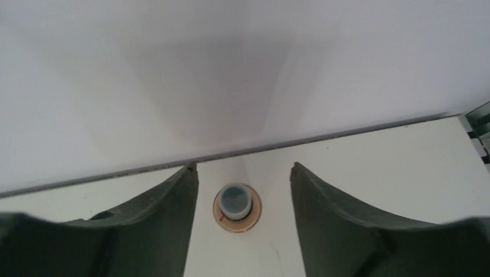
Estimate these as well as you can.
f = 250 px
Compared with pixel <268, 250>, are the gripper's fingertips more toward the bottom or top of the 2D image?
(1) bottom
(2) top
(2)
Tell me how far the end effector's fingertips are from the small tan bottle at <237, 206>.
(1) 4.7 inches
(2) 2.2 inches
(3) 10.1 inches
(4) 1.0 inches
(4)
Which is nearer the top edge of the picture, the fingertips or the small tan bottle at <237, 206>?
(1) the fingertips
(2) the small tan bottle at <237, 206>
(1)
